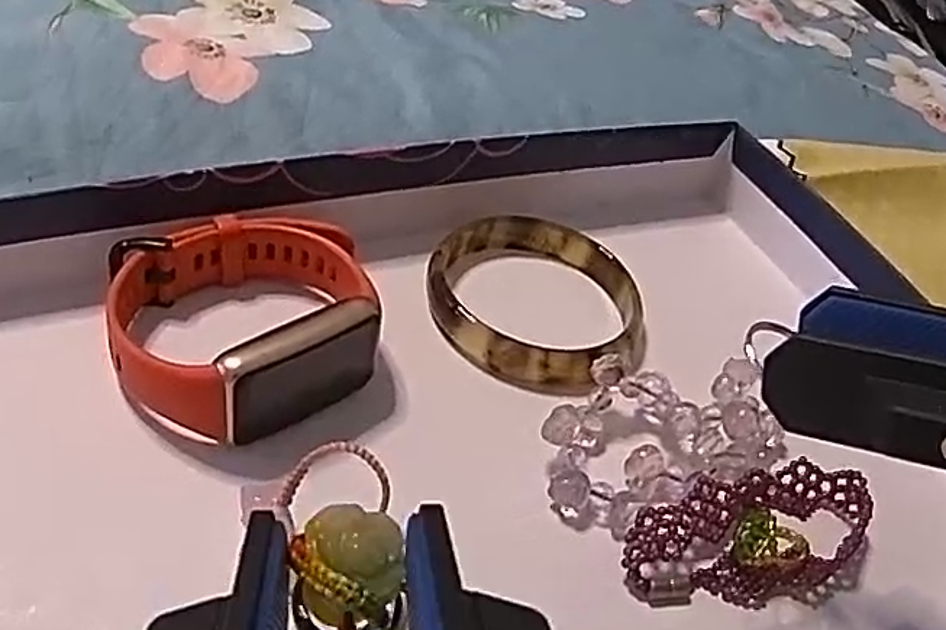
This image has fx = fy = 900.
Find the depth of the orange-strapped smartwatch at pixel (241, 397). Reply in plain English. The camera is 190 mm from the orange-strapped smartwatch at pixel (241, 397).
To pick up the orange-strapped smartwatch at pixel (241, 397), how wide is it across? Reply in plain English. roughly 62 mm
